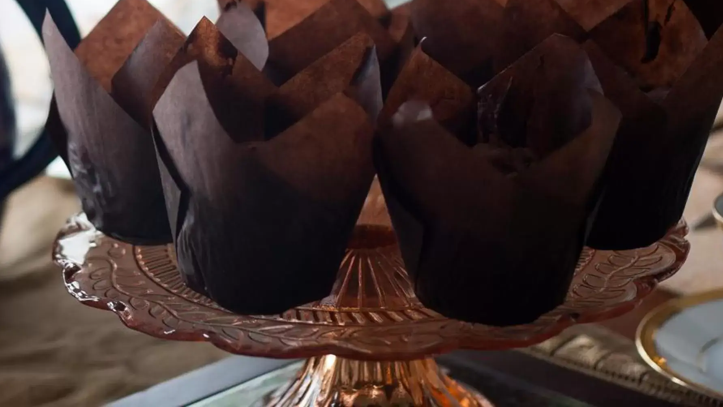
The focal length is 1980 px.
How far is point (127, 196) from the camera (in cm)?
72.7
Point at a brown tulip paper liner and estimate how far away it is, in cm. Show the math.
Pixel: (501, 189)
Edge pixels: (438, 311), (574, 43)
Size in the image = √((574 - 438)² + (311 - 43)²) = 301 px
Physical size ≈ 10.3 cm
Distance from the camera = focal length × physical size / size in the image = 1980 × 10.3 / 301 = 67.8 cm
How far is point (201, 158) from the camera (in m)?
0.683
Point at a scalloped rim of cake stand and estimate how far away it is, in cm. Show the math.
Pixel: (330, 326)
Edge pixels: (67, 287), (666, 277)
Size in the image = √((666 - 67)² + (287 - 277)²) = 599 px
Physical size ≈ 21.3 cm
Distance from the camera = focal length × physical size / size in the image = 1980 × 21.3 / 599 = 70.4 cm
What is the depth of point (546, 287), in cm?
68.0
